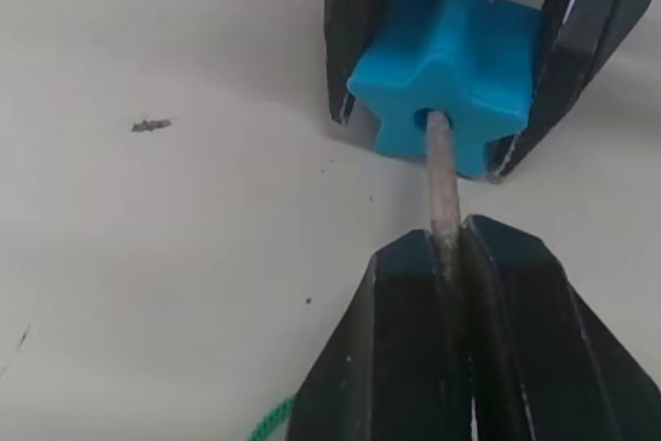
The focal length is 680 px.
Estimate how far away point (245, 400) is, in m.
0.107
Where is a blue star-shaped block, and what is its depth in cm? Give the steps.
Location: (451, 51)
Edge pixels: (380, 29), (530, 105)
Apparent size = sqrt((530 - 380)^2 + (105 - 29)^2) = 168 px
Actual size: about 3.0 cm
Depth = focal length * actual size / apparent size = 680 * 3.0 / 168 = 12.1 cm
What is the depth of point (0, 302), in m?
0.113
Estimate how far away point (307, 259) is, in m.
0.122
